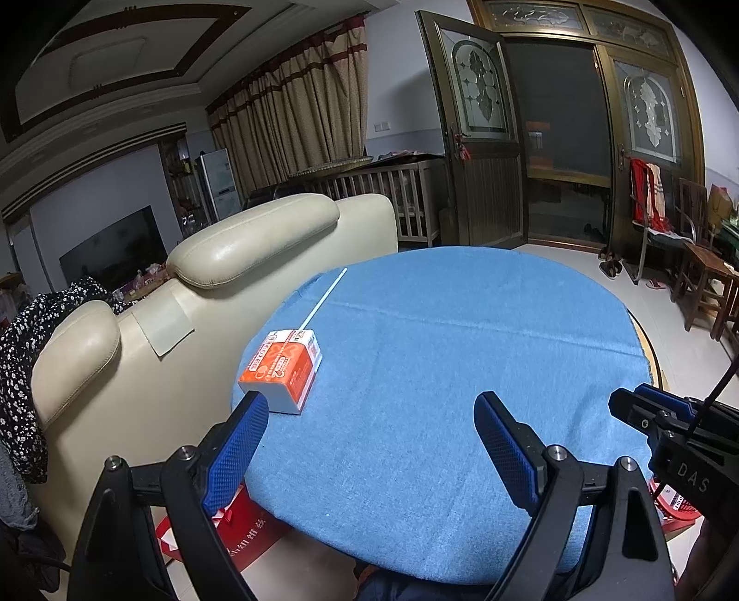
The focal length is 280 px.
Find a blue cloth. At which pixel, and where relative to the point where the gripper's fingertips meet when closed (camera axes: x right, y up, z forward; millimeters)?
(439, 347), offset (125, -18, 359)

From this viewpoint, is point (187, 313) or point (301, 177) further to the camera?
point (301, 177)

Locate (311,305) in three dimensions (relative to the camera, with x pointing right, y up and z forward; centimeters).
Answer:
(-14.5, 3.1, 70.8)

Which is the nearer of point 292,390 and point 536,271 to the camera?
point 292,390

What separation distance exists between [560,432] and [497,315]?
291mm

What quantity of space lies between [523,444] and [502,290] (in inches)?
24.04

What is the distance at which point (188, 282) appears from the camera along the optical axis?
21.46 inches

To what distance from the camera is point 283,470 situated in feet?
1.072

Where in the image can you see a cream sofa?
(231,250)

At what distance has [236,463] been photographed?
84 millimetres

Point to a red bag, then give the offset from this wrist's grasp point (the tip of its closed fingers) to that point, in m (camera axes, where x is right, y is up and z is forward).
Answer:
(250, 536), offset (-0.343, -0.597, 0.452)

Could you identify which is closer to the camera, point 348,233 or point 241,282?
point 241,282

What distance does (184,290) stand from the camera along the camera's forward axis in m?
0.544

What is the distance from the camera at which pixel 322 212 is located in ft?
2.612

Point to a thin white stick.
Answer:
(323, 299)

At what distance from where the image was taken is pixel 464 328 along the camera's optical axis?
521 mm

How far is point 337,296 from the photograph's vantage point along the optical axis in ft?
2.385

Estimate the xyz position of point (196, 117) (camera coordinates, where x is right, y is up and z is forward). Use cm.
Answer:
(-282.4, 328.1, 313.8)

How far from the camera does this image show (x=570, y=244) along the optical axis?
7.319ft

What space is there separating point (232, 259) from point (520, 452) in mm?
644

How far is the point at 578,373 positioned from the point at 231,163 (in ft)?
15.870
